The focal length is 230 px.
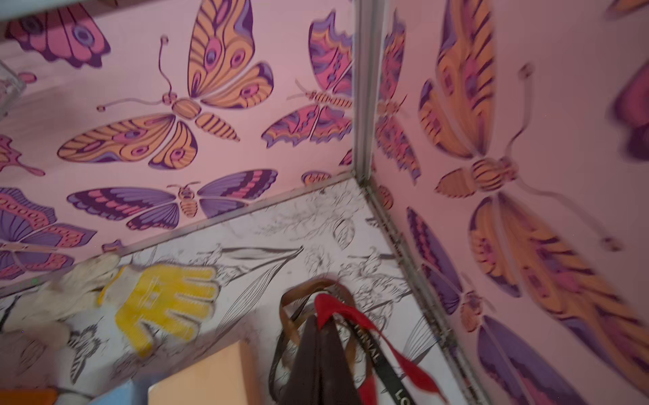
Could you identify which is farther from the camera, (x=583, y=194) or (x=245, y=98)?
(x=245, y=98)

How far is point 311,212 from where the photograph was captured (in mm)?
506

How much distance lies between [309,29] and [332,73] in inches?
2.91

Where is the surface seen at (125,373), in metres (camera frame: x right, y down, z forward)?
(-0.321, 0.273, 0.379)

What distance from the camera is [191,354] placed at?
1.256ft

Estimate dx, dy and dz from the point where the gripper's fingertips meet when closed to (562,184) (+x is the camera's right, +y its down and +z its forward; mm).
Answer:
(175, -60, 69)

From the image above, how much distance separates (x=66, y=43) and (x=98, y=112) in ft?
0.278

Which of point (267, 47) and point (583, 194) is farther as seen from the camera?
point (267, 47)

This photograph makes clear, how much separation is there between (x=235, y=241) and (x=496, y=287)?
17.58 inches

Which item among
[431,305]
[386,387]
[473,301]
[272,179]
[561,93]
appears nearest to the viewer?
[561,93]

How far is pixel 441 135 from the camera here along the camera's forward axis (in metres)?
0.275

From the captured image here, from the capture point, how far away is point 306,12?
0.319 metres

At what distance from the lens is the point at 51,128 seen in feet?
1.074

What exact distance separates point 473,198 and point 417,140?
112 mm

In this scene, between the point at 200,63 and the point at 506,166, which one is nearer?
the point at 506,166

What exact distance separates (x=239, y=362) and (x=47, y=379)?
0.366m

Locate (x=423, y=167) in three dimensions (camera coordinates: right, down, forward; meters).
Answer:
(0.153, -0.041, 0.331)

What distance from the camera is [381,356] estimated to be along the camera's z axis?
346 mm

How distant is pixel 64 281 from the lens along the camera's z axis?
0.473 metres

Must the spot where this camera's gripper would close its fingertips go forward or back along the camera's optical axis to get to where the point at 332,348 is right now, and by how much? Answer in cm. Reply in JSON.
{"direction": "back", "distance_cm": 2.1}

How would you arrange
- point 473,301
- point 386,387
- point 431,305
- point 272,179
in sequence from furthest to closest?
point 272,179, point 431,305, point 386,387, point 473,301

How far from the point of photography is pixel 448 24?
0.723ft

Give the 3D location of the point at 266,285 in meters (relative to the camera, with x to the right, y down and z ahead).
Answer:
(-0.099, 0.153, 0.431)

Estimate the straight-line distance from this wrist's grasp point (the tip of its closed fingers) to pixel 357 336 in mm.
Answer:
314

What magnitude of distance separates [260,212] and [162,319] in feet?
0.836

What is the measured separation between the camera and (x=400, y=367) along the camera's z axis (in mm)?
340

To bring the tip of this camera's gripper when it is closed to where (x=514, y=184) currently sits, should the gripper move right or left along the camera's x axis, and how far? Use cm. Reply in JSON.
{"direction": "right", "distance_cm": 17.2}
